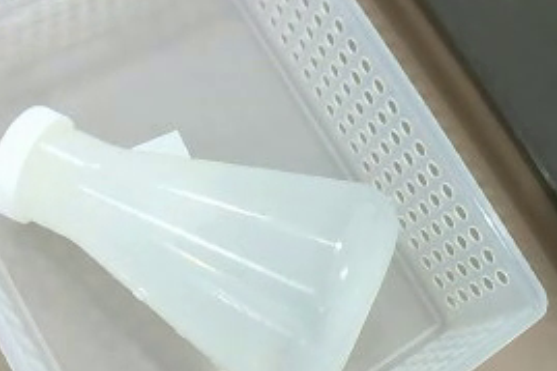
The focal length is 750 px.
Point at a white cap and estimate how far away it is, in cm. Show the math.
Location: (32, 127)
Edge pixels: (1, 212), (47, 107)
Size in pixels = sqrt((47 - 1)**2 + (212 - 107)**2) = 115 px
Physical size ~ 5.0 cm
Distance = focal length * physical size / size in pixels = 750 * 5.0 / 115 = 32.6 cm
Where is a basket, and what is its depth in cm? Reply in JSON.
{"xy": [187, 13], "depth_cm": 39.9}
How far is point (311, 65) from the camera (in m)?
0.39
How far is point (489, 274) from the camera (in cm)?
34.7
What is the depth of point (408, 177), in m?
0.36
